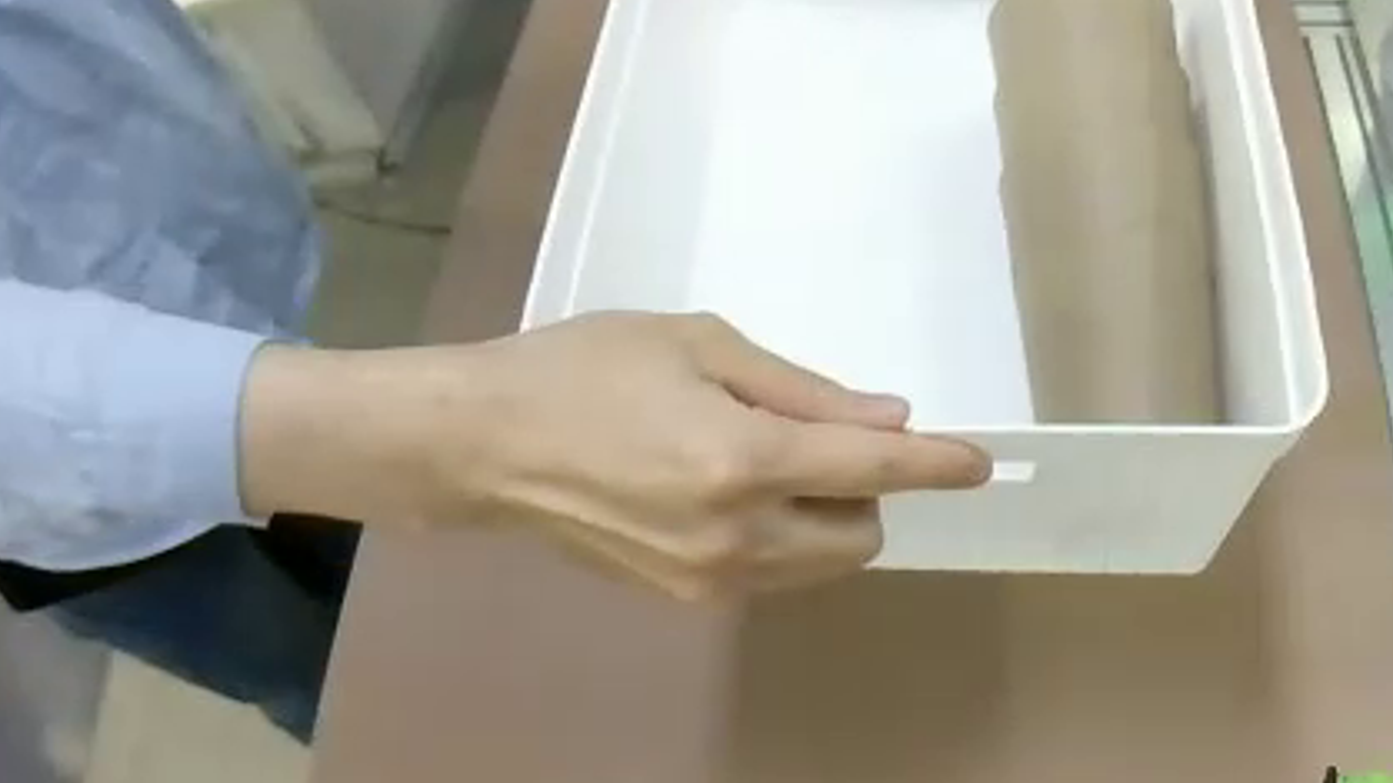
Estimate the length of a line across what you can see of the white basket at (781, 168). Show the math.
Physical size ≈ 26.4 cm
Edge pixels: (564, 173), (1288, 173)
Size in the image = 1288 − 564 = 724 px
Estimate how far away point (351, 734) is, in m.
0.638
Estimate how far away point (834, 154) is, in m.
0.567
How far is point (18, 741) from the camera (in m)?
1.734
